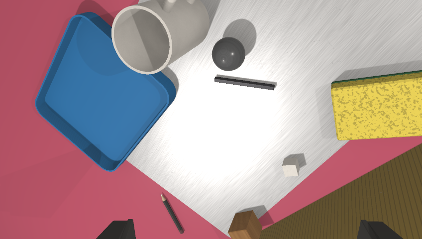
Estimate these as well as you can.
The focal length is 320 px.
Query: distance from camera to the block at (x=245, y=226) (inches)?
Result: Maybe 20.3 in.
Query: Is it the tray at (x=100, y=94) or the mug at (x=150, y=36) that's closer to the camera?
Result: Going with the mug.
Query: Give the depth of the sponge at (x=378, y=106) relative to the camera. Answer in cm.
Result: The depth is 37.4 cm.
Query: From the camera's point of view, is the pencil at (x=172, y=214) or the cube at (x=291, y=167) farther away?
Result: Looks like the pencil.
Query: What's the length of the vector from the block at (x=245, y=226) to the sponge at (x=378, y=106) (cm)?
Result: Looks like 27.1 cm.
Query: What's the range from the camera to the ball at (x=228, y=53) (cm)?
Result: The camera is 39.3 cm from the ball at (x=228, y=53).
